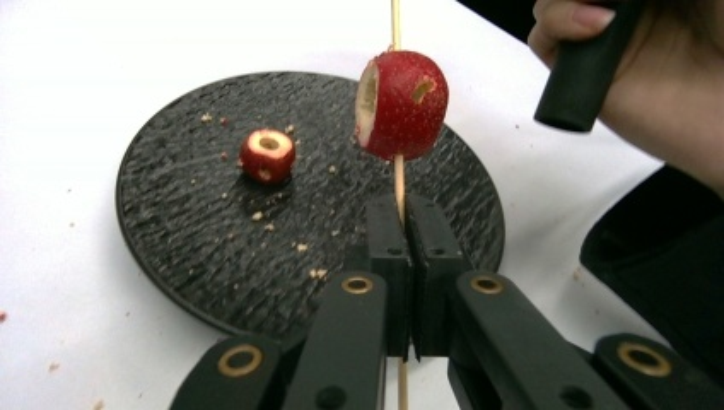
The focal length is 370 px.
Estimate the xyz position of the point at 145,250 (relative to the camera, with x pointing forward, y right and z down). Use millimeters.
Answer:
(154, -90, 19)

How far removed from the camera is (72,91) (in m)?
0.241

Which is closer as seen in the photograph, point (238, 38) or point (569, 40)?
point (569, 40)

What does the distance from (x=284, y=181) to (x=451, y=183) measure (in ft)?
0.342

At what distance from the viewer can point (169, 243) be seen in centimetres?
16.2

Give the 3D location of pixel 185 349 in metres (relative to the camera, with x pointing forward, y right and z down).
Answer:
(0.152, -0.073, 0.060)

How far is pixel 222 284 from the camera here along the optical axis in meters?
0.156

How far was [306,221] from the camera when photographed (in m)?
0.199

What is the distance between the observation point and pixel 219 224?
0.182 meters

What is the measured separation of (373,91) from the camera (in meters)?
0.097

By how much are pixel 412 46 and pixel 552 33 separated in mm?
272

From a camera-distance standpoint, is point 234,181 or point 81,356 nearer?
point 81,356

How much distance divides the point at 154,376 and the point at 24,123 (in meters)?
0.177

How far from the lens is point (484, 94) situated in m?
0.366

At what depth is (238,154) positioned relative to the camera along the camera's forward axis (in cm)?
22.0

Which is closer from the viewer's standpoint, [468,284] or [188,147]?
[468,284]

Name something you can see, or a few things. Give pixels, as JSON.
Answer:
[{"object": "thin wooden skewer", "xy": [397, 183]}]

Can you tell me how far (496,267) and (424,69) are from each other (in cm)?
12.8
